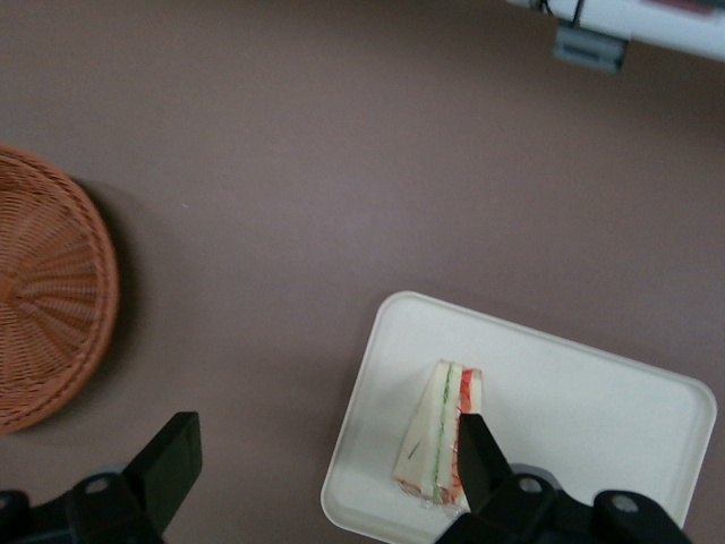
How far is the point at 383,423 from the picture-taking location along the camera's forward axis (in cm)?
47.0

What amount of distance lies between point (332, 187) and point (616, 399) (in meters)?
0.381

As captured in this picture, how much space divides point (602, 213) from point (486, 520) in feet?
1.536

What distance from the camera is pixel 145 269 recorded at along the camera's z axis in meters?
0.484

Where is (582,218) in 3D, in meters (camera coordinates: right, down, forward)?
(0.236, -0.065, 0.475)

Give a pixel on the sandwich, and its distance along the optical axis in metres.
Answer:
(436, 438), 0.463 metres

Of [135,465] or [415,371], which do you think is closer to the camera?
[135,465]

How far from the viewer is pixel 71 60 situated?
1.614 ft

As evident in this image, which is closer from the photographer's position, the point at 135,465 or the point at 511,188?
the point at 135,465

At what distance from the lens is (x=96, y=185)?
0.487 m

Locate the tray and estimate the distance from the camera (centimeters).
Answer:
[568,398], 46.7 centimeters

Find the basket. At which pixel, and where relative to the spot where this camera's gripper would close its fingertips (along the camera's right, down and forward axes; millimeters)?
(45, 306), offset (-335, -21, 310)

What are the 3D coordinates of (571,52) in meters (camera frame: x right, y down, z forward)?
(0.227, -0.248, 0.480)

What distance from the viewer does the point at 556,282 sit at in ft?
1.556

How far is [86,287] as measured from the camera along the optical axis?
472 millimetres

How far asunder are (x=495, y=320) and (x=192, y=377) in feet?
1.103

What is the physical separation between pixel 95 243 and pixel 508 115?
45.1 centimetres

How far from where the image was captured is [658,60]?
47.7cm

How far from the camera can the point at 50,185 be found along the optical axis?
445 millimetres
